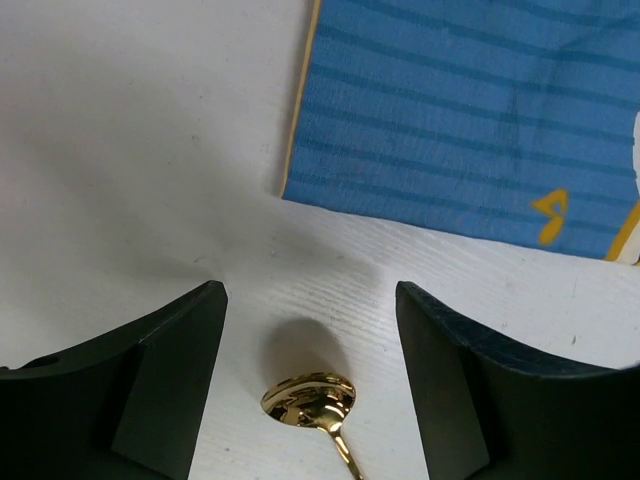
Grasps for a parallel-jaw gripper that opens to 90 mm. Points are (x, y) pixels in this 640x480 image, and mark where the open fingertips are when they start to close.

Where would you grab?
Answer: [[278, 426], [339, 331]]

